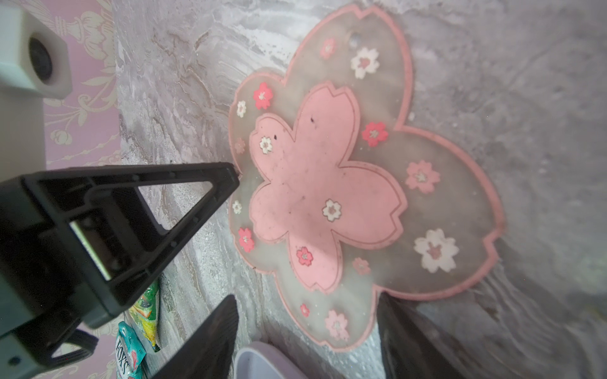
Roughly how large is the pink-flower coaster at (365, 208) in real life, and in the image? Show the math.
Physical span ≈ 12.0 cm
Edge pixels: (281, 76), (412, 299)
Span in the image = √((412 − 281)² + (299 − 76)²) = 259 px
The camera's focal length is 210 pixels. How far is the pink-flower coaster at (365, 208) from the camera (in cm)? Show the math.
Depth = focal length × physical span ÷ span in the image = 210 × 12.0 ÷ 259 = 9.7 cm
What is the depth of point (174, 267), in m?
0.258
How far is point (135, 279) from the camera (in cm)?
10.2
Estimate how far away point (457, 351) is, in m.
0.080
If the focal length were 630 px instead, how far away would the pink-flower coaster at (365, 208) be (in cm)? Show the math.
Depth = focal length × physical span ÷ span in the image = 630 × 12.0 ÷ 259 = 29.2 cm
